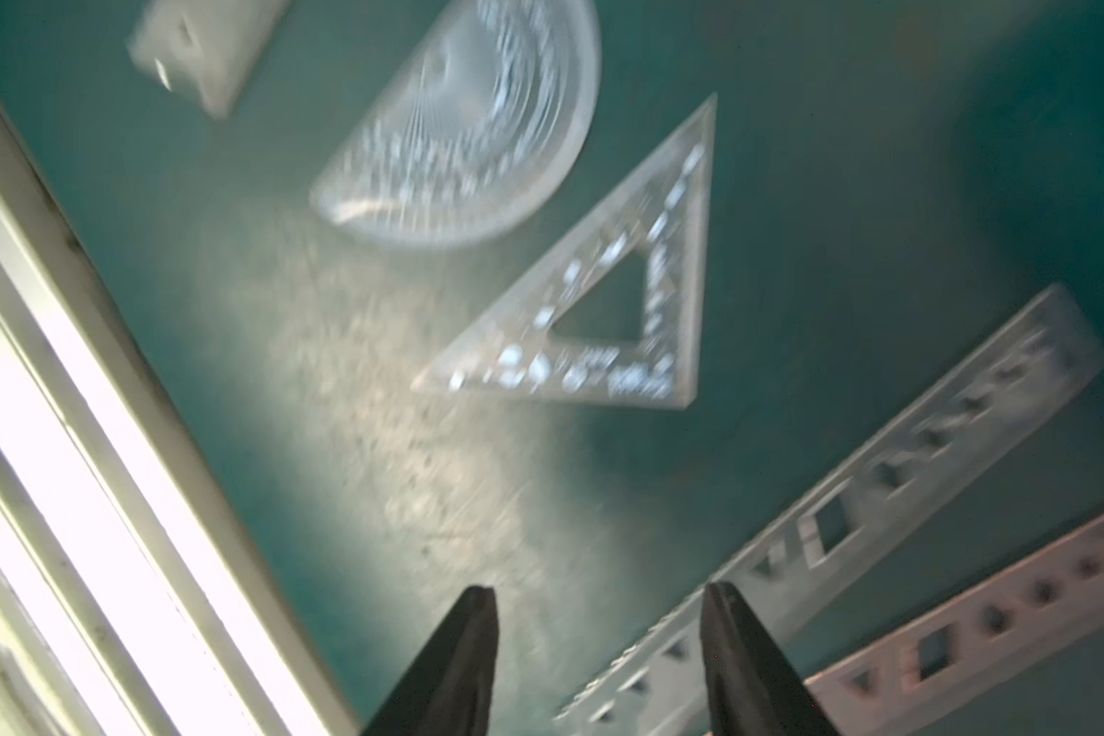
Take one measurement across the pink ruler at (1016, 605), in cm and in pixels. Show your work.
Real size ≈ 3.4 cm
Edges: (998, 572), (1046, 657)
Size in pixels = sqrt((1046 - 998)^2 + (657 - 572)^2) = 98 px
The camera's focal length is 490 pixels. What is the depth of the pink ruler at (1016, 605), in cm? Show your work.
Depth = focal length * real size / size in pixels = 490 * 3.4 / 98 = 17.0 cm
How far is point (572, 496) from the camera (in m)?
0.164
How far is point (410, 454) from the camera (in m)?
0.162
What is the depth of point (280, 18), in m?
0.158
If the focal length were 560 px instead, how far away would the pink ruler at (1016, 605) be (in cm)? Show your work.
Depth = focal length * real size / size in pixels = 560 * 3.4 / 98 = 19.4 cm
